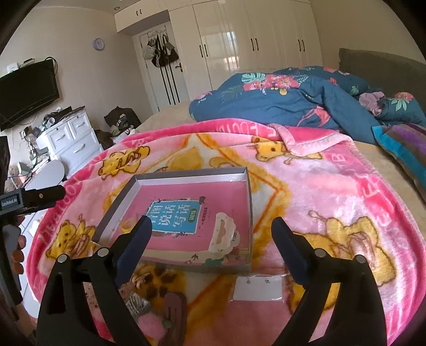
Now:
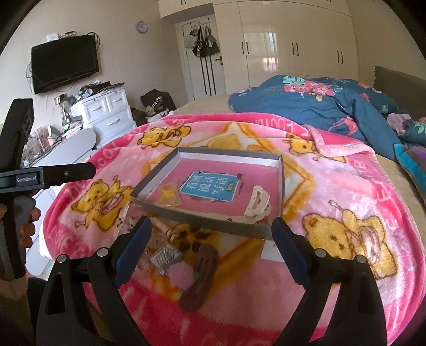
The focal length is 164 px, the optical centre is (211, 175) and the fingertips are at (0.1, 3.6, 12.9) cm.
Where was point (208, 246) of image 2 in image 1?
[173, 294]
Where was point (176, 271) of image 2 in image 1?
[145, 324]
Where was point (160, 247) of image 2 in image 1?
[127, 297]
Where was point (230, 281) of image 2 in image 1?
[205, 326]
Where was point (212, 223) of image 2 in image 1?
[175, 264]
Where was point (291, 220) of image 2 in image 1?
[265, 245]
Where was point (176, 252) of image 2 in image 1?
[144, 301]
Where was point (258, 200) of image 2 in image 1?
[223, 230]
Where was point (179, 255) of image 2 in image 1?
[147, 303]
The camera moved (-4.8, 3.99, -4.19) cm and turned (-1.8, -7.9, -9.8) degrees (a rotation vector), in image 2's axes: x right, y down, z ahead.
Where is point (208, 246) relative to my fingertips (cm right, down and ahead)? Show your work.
Same point in image 1: (173, 294)
Lens distortion: too large to triangulate
Depth by eye: about 22.2 cm
Right of the camera: about -0.6 cm
Down from the camera: about 10.4 cm
From the fingertips = (right, down, depth) - fingertips = (-0.6, 10.4, 22.2) - (0.1, 3.6, 12.9) = (-0.7, 6.8, 9.3) cm
Would the fingertips close on that exact spot? no
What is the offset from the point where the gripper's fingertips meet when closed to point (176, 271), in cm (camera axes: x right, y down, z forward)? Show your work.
Same point in image 1: (145, 324)
Lens distortion: too large to triangulate
Depth by eye: about 18.7 cm
Right of the camera: about -4.7 cm
Down from the camera: about 12.8 cm
From the fingertips = (right, down, depth) - fingertips = (-4.7, 12.8, 18.7) - (0.1, 3.6, 12.9) = (-4.8, 9.2, 5.8) cm
Would the fingertips close on that exact spot? no
